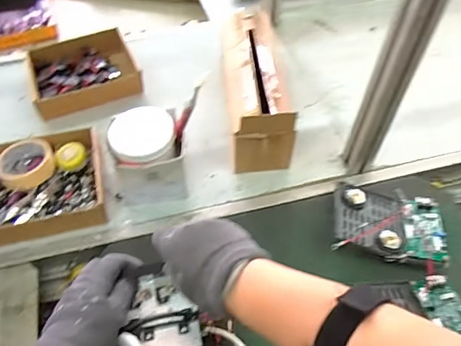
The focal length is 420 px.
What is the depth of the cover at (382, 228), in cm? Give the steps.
Opposite edges: (334, 221), (446, 233)
Actual size ≈ 16.9 cm
Size in pixels = sqrt((446 - 334)^2 + (233 - 221)^2) = 113 px
Depth = focal length * actual size / size in pixels = 420 * 16.9 / 113 = 62.8 cm
